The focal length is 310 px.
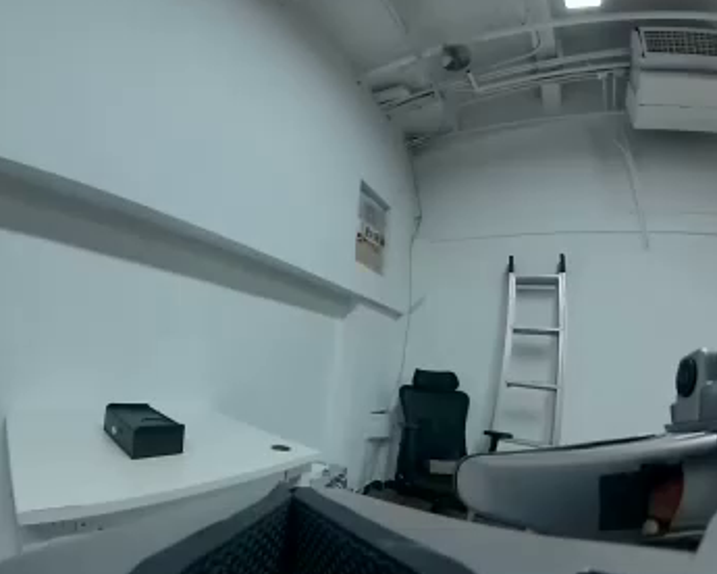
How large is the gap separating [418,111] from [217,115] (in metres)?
2.010

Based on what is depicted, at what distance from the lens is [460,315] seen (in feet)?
8.548

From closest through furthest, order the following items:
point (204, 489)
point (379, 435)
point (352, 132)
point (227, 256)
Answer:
point (204, 489)
point (227, 256)
point (352, 132)
point (379, 435)

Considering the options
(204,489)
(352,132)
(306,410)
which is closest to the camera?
(204,489)

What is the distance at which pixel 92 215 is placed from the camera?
0.864 meters

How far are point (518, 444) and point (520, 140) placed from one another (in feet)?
8.268

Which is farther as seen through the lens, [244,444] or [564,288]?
[564,288]

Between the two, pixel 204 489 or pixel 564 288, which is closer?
pixel 204 489

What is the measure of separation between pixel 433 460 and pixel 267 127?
216.3 centimetres

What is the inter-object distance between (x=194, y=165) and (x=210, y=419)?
3.333ft

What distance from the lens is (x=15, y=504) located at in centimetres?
23.1

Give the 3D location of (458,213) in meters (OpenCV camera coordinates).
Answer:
(0.898, -0.667, 2.864)

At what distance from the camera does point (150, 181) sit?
92.4 cm

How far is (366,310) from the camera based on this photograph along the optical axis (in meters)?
2.441

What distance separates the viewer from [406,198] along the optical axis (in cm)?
291.4

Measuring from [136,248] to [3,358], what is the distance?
61.6 cm

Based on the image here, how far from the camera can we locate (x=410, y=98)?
8.444 feet

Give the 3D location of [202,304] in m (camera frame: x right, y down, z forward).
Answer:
(-0.675, 0.064, 1.254)

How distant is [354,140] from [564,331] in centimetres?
196.1

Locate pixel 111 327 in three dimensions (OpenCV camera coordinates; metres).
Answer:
(-0.873, 0.120, 0.890)

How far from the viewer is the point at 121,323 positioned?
0.928 meters

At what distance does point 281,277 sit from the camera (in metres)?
1.705

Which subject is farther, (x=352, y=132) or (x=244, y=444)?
(x=352, y=132)
